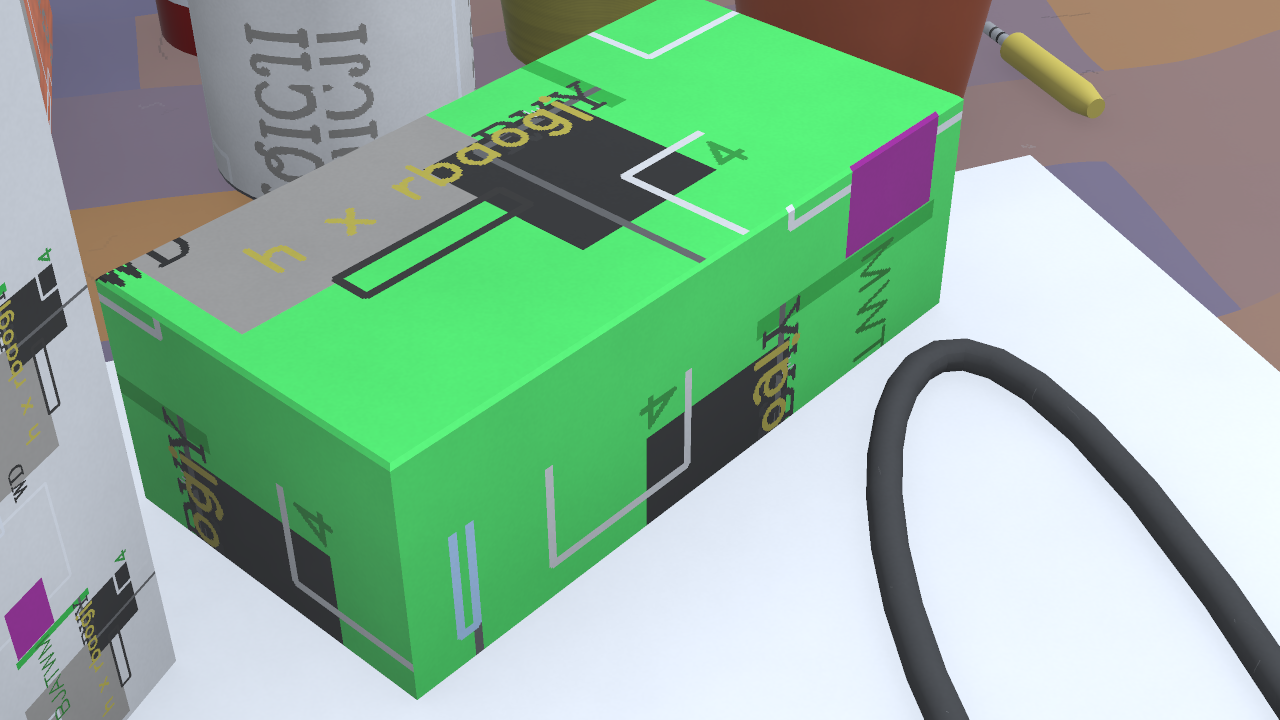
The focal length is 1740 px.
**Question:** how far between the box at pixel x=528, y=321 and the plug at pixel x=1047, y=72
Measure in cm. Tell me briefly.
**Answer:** About 22.5cm, straight-line.

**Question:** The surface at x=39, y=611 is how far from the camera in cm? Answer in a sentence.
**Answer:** I'd say 25.9cm.

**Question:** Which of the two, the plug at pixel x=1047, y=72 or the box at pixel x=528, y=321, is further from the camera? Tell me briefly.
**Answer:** The plug, I'd say.

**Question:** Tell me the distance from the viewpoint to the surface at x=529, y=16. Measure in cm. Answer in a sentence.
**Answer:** Its depth is about 46.9cm.

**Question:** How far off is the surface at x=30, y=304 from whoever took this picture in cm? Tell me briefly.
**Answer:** About 24.1cm.

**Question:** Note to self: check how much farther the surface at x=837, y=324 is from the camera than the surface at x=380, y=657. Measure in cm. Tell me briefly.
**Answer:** Close to 5.7cm.

